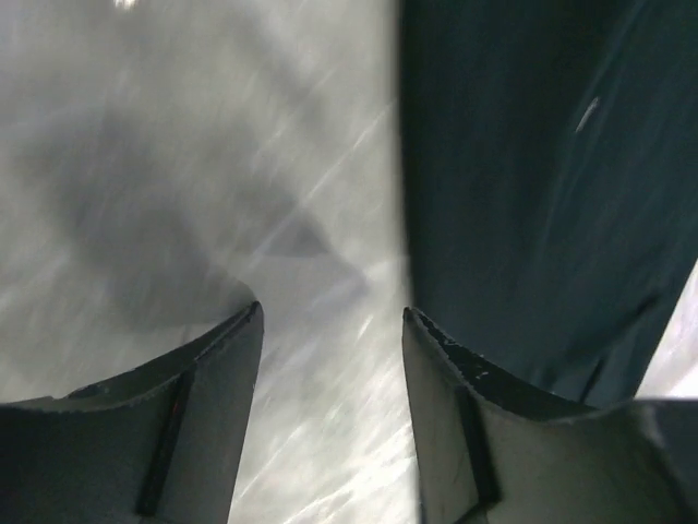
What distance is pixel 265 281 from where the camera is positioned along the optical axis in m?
0.147

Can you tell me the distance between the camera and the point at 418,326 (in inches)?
4.74

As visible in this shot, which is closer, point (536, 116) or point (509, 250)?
point (536, 116)

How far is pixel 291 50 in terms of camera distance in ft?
0.373

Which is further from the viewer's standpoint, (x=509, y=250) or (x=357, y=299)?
(x=509, y=250)

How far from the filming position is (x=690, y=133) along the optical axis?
250 millimetres

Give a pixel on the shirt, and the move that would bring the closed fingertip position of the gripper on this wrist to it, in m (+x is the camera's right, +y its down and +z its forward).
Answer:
(524,164), offset (0.082, -0.061, 0.033)

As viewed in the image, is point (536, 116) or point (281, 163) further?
point (536, 116)

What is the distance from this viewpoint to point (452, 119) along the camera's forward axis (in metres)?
0.150

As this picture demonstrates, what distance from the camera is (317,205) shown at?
14.3 centimetres

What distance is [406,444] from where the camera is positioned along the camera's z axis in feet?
0.868

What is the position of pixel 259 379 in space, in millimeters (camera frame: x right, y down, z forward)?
(-35, 45, 169)

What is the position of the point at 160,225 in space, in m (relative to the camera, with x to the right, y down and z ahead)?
(-0.052, -0.011, 0.119)

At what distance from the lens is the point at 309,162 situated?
133mm

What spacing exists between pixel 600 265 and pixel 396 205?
18.8 centimetres

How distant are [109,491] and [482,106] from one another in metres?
0.154

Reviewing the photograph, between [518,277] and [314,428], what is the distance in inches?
5.17

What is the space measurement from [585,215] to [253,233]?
18.7 cm
